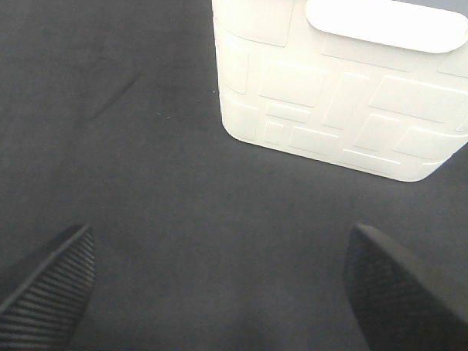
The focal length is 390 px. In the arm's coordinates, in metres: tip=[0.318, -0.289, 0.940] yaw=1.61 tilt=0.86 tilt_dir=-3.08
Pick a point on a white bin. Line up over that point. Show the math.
White bin: pixel (336, 88)
Where the gripper would land: (221, 318)
Error right in the picture: about 0.086 m
Error up in the picture: about 0.146 m
Picture right, in the arm's axes = (cos(yaw), sin(yaw)) = (cos(1.61), sin(1.61)) = (-0.039, 0.999)
Picture up, in the arm's axes = (-sin(yaw), cos(yaw)) = (-0.999, -0.039)
Move = error right * picture right + error up * picture up = 0.086 * (-0.039, 0.999) + 0.146 * (-0.999, -0.039) = (-0.149, 0.080) m
Target = tip + move = (0.318, -0.289) + (-0.149, 0.080) = (0.169, -0.209) m
Distance to move = sqrt((-0.149)^2 + 0.080^2) = 0.169 m
Lined up before moving (within 0.02 m)? 0.169 >= 0.02, so no
